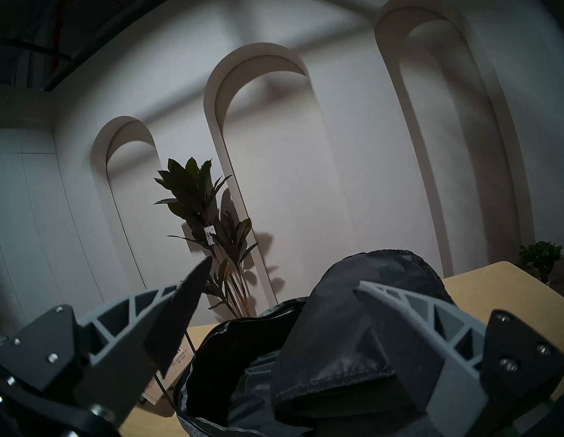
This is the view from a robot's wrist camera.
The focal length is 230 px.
Q: Estimate the distance between the camera and the bag located at 340,331. Tell me briefly.
A: Approximately 0.22 meters.
Q: Which is further into the scene, the surface at 283,38 or the surface at 142,203? Tell me briefly.
A: The farther one is the surface at 142,203.
Q: what is distance between the bag located at 340,331 and the surface at 194,258
Tell me briefly.
A: Just about 1.78 meters.
